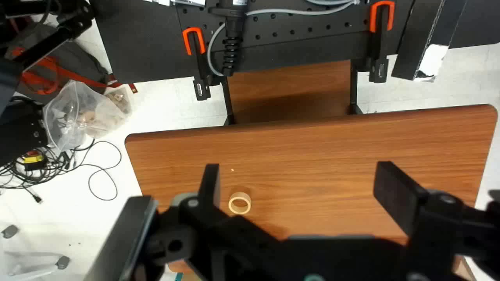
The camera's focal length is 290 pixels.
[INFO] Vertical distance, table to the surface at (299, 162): 0.0 cm
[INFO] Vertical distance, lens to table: 43.0 cm
